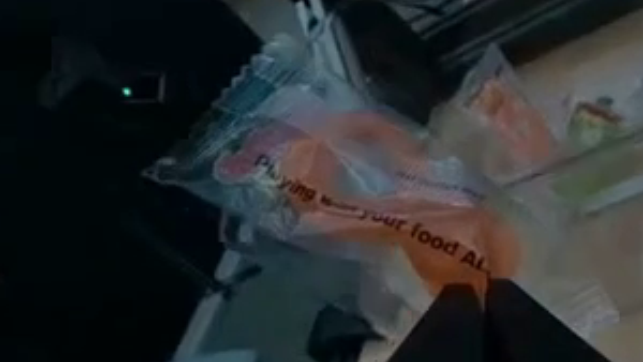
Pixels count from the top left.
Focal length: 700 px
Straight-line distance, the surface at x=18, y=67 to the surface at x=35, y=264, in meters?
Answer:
About 1.980 meters, straight-line.
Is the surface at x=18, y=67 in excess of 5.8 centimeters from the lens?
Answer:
Yes.
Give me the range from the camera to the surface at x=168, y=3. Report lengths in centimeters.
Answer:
The surface at x=168, y=3 sits about 244.7 centimeters away.
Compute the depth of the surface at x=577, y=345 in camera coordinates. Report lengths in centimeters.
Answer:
7.6 centimeters, roughly.
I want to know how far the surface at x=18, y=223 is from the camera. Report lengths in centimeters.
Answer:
Somewhere near 194.8 centimeters.
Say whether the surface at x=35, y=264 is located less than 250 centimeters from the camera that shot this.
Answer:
Yes.
